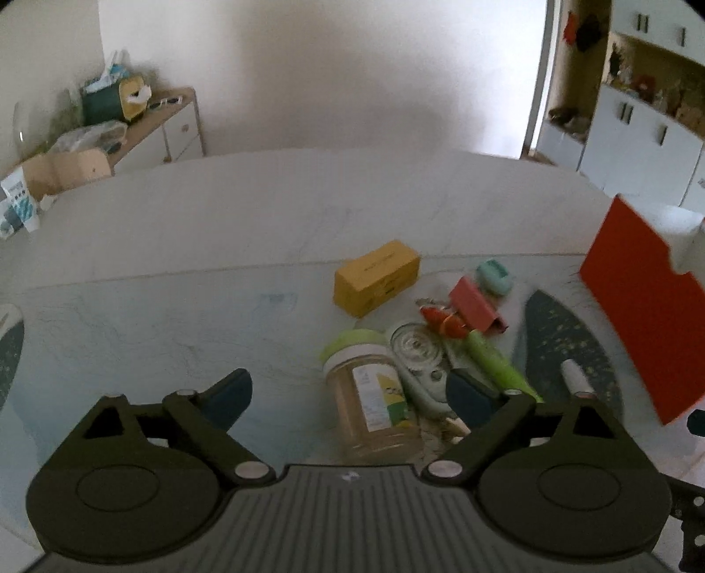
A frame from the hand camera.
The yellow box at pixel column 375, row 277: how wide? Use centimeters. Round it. about 4 cm
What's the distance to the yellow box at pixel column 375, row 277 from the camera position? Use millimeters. about 247 mm
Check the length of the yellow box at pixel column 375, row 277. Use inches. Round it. about 3 in
